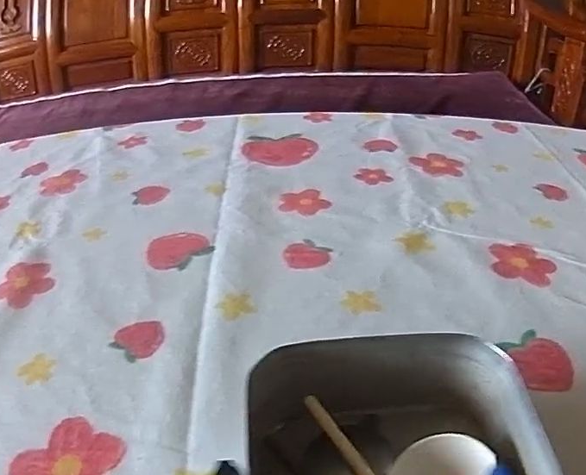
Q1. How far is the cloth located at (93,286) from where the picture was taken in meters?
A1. 0.369 metres

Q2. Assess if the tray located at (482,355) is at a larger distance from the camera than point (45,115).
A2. No

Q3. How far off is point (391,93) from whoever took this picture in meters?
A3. 1.049 metres

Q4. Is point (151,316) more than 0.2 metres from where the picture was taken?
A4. Yes

